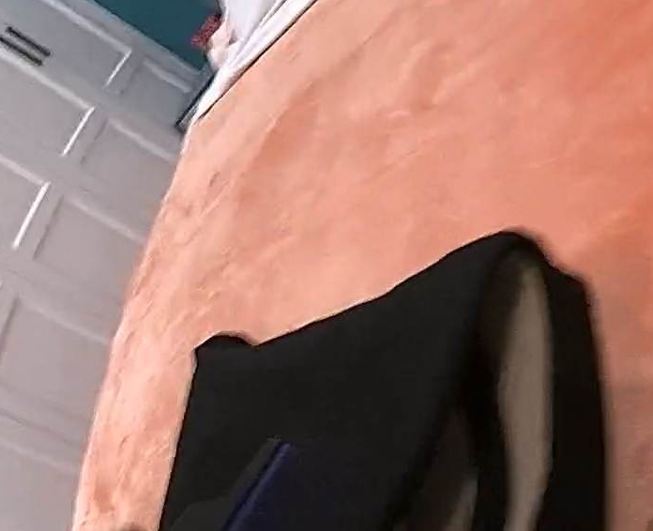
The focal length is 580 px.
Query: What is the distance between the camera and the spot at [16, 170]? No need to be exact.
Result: 159 centimetres.
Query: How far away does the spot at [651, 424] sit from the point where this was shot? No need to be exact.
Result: 15 centimetres.
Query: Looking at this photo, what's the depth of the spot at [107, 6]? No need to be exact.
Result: 207 centimetres.
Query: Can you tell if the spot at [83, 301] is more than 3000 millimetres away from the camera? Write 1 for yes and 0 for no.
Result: 0
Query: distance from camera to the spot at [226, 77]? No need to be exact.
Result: 127 centimetres.
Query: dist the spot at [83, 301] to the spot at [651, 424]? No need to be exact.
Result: 163 centimetres.
